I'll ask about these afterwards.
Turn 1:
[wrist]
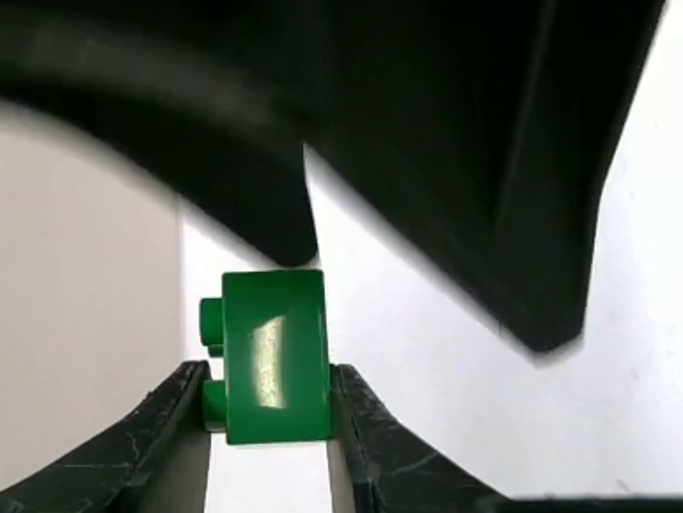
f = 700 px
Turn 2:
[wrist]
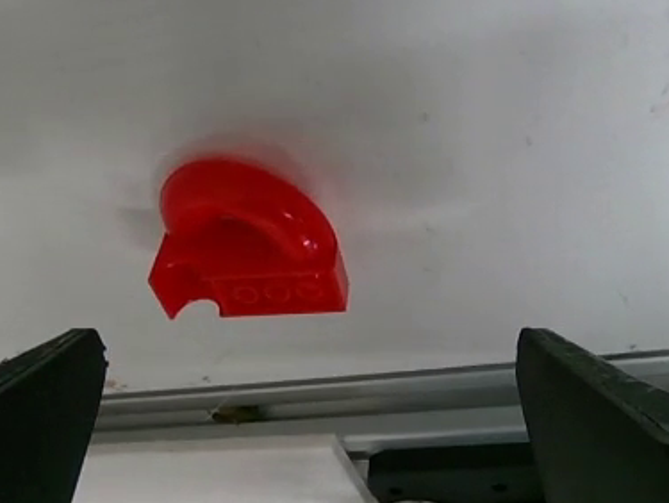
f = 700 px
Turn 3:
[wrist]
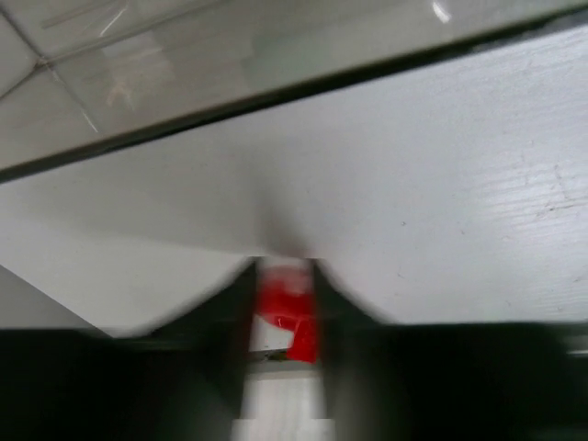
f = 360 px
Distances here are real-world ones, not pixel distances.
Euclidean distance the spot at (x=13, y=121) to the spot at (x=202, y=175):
6.2 centimetres
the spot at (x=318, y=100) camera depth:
10.2 centimetres
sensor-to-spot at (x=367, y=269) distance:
16.0 centimetres
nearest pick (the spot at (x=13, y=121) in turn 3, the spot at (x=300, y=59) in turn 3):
the spot at (x=300, y=59) in turn 3
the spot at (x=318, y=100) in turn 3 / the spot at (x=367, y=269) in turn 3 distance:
8.4 centimetres
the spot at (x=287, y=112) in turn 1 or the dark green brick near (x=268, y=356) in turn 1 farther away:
the dark green brick near (x=268, y=356) in turn 1
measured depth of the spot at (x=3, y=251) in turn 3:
17.2 centimetres
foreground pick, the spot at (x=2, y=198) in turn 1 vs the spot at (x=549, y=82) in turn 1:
the spot at (x=549, y=82) in turn 1
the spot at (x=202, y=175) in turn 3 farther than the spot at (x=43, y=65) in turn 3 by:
2.6 centimetres
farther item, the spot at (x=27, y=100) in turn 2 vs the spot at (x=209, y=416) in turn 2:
the spot at (x=209, y=416) in turn 2
